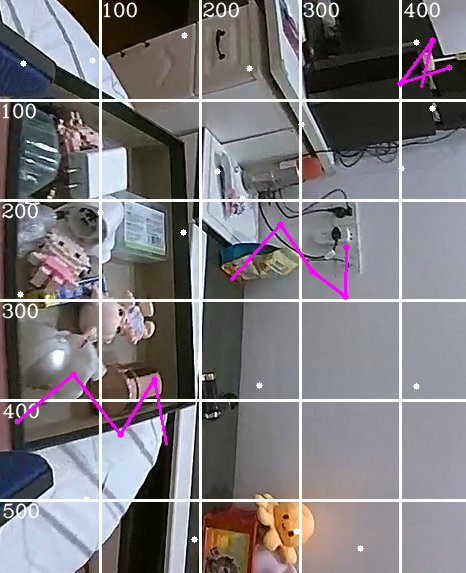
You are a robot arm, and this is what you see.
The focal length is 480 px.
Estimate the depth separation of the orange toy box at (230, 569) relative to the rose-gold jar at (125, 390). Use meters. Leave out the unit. 0.75
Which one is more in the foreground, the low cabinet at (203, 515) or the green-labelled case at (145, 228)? green-labelled case
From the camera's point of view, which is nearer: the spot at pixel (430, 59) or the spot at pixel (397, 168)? spot at pixel (430, 59)
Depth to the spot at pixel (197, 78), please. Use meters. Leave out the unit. 1.23
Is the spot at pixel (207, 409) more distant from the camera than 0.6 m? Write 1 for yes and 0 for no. 1
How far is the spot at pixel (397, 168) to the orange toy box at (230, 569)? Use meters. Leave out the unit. 1.32
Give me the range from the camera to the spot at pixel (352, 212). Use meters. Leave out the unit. 1.52
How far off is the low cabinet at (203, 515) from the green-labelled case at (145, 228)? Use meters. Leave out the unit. 1.03
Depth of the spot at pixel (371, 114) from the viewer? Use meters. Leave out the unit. 1.34
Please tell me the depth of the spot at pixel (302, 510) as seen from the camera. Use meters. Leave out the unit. 1.21
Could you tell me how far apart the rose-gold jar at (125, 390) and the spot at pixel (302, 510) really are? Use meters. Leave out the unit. 1.01
